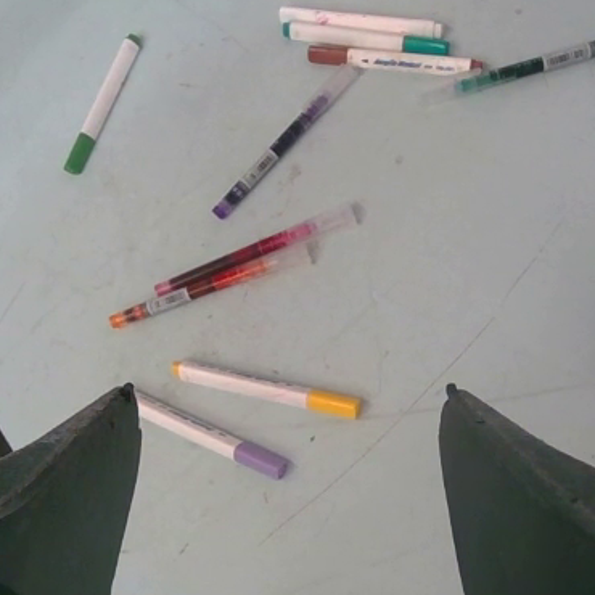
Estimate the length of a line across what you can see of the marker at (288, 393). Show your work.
Physical size ≈ 12.1 cm
Opposite edges: (173, 369), (358, 409)
Size in pixels = √((358 - 173)² + (409 - 369)²) = 189 px
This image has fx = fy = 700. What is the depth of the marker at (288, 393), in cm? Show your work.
Distance from the camera = focal length · physical size / size in pixels = 700 · 12.1 / 189 = 44.8 cm
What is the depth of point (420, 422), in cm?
40.1
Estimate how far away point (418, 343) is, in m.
0.416
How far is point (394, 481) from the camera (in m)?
0.394
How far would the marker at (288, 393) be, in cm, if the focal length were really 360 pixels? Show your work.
Distance from the camera = focal length · physical size / size in pixels = 360 · 12.1 / 189 = 23.0 cm
